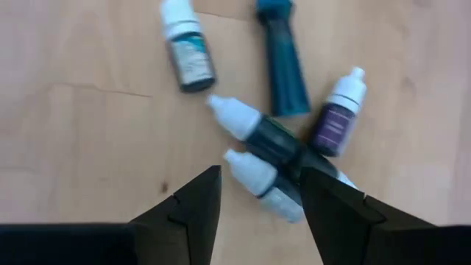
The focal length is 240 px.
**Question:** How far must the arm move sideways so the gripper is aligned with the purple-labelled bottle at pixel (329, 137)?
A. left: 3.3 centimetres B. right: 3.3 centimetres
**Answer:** B

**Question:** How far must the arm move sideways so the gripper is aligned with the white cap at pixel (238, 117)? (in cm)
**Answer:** Left: 1.0 centimetres

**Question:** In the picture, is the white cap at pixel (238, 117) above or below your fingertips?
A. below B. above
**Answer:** B

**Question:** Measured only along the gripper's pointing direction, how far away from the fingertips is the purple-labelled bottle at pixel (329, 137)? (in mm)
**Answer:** 9 millimetres

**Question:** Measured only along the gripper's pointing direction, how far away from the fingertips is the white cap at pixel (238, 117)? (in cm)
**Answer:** 0.5 centimetres

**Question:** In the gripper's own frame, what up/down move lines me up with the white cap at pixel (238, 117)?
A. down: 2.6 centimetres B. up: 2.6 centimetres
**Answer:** B

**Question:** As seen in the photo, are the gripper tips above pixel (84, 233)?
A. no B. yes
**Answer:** B

